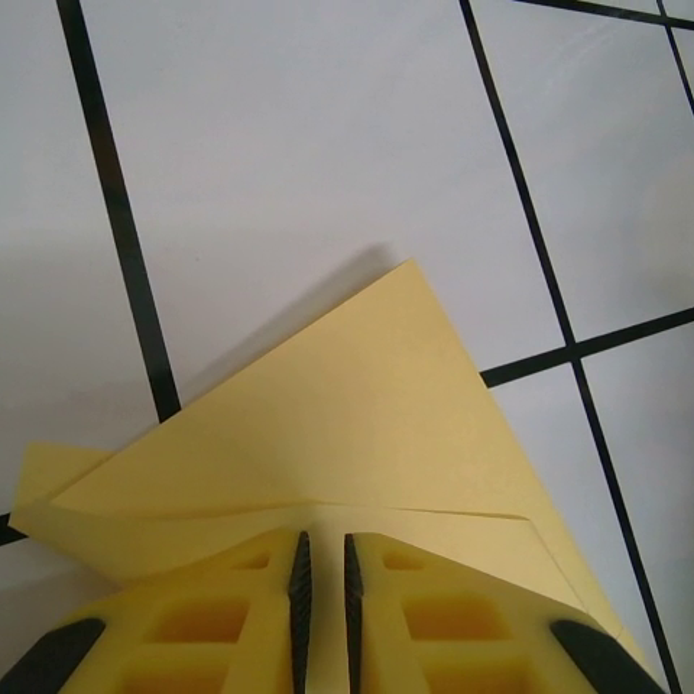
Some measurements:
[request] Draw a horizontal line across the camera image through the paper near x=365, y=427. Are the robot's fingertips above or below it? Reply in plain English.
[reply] The robot's fingertips appear below the paper near x=365, y=427 in the camera image.
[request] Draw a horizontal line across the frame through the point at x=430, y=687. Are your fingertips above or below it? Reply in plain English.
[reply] In the frame, the fingertips are above the point at x=430, y=687.
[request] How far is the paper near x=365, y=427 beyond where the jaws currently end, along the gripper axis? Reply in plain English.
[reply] Measured along the approach axis, the fingertips are short of the paper near x=365, y=427 by 2.2 centimetres.
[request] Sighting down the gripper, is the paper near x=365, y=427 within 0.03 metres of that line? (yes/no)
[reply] yes
